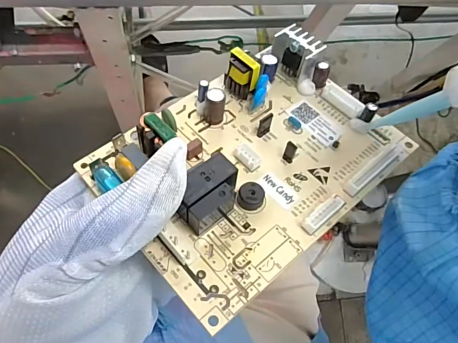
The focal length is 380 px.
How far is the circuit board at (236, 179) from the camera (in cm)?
17.9
